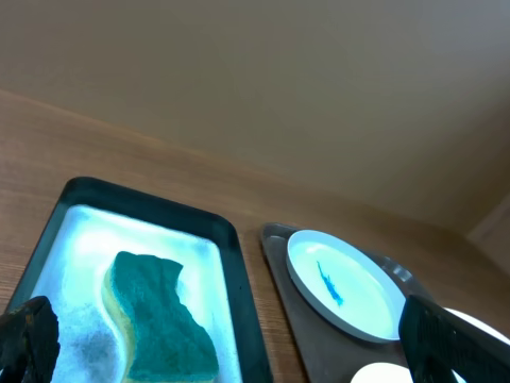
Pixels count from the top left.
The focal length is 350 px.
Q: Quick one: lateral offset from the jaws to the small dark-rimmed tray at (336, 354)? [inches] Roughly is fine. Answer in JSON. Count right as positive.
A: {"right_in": 4}
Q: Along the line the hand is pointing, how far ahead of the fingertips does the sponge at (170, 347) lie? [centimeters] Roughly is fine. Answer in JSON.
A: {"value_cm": 10}
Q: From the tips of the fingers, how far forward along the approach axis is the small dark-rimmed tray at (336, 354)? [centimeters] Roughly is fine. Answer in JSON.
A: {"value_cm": 18}
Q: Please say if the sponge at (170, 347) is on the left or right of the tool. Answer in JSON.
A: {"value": "left"}
